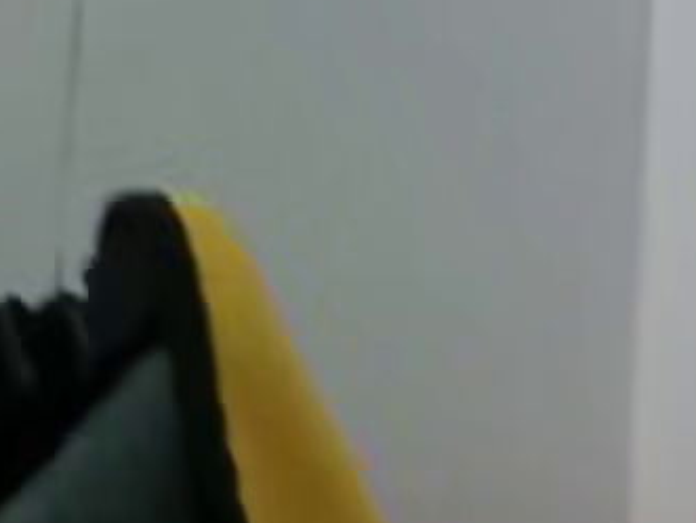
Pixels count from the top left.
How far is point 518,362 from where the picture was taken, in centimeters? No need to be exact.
roughly 83 cm
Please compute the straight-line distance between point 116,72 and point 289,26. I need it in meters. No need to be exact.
roughly 0.12 m
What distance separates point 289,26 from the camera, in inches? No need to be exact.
roughly 31 in
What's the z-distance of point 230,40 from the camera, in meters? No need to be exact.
roughly 0.78 m
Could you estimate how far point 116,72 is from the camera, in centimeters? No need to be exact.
roughly 74 cm
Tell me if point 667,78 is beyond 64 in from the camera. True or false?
false
